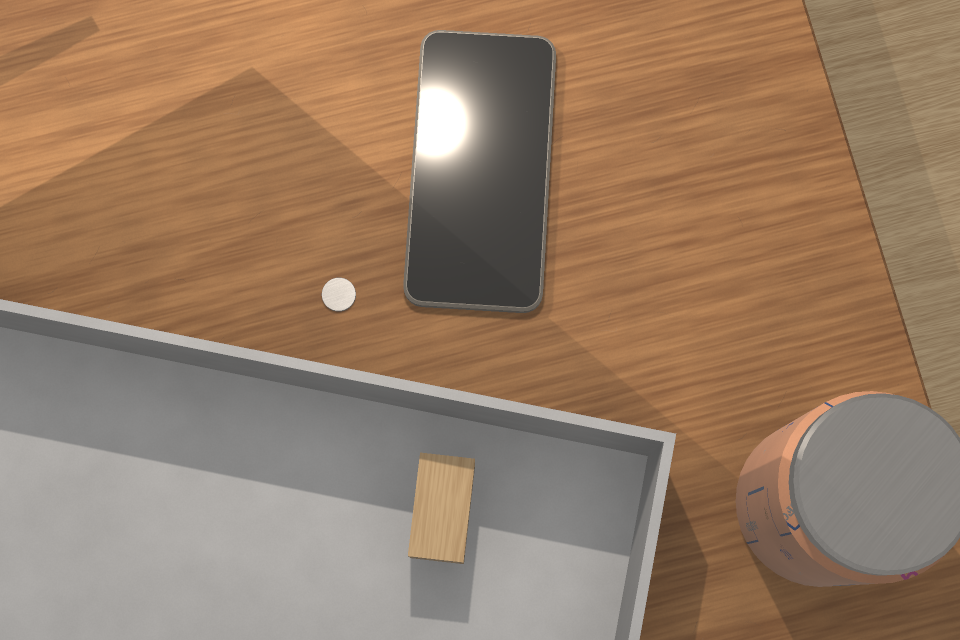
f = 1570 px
(1) Depth estimate for the spot at x=755, y=285, please. [mm]
Solution: 842 mm
(2) Tell me how far into the scene the spot at x=148, y=607 sits, measured from the camera. [mm]
Solution: 808 mm
(3) What distance separates the block at pixel x=441, y=508 from the camera? [mm]
Solution: 783 mm
(4) Say whether the coin at pixel x=338, y=294 is located less than 370 mm from the camera that shot this.
Solution: nope
(5) Is the phone at pixel x=480, y=172 more distant from the camera than 1000 mm?
Solution: nope
